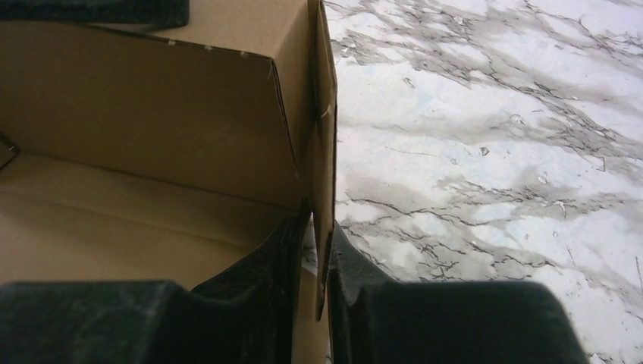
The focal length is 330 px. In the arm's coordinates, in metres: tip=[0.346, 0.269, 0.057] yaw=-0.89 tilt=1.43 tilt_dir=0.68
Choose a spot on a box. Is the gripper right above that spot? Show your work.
Box: pixel (168, 123)
Going straight down, the gripper lands at: (311, 253)
Gap right in the picture ≈ -0.058 m
Gap up in the picture ≈ 0.027 m
Picture right, in the arm's axes = (cos(yaw), sin(yaw)) = (cos(-0.89), sin(-0.89)) = (0.629, -0.777)
Picture up, in the arm's axes = (-sin(yaw), cos(yaw)) = (0.777, 0.629)
Move = gap right × picture right + gap up × picture up = -0.058 × (0.629, -0.777) + 0.027 × (0.777, 0.629) = (-0.016, 0.062) m
New position = tip + move = (0.346, 0.269) + (-0.016, 0.062) = (0.330, 0.331) m
Distance to move = √((-0.016)² + 0.062²) = 0.064 m
Lined up (within 0.02 m)? 0.064 ≥ 0.02, so no
